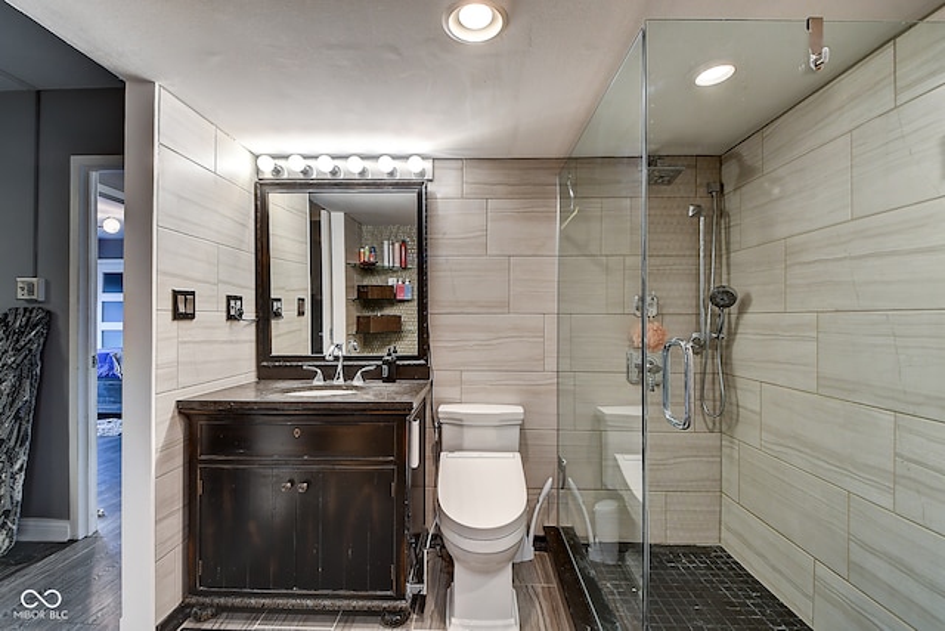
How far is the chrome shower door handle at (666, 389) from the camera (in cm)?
163.0
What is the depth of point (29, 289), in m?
2.768
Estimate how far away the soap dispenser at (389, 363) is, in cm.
275.4
